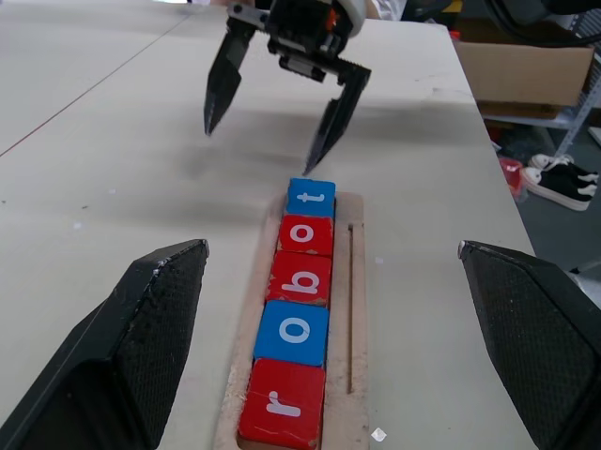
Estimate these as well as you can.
From the viewpoint of this photo, the narrow wooden tray at (352, 309) is 191 mm away.
Measured from the camera, the spot at (172, 20) is 553 mm away.
Seen from the camera, of the spot at (314, 206) and the spot at (516, 370) the further one is the spot at (314, 206).
The spot at (242, 432) is at a depth of 144 mm.
The spot at (338, 249) sits 221 mm from the camera.
The spot at (238, 328) lies at roughly 184 mm from the camera.
From where the picture was taken, the spot at (318, 14) is about 225 mm away.
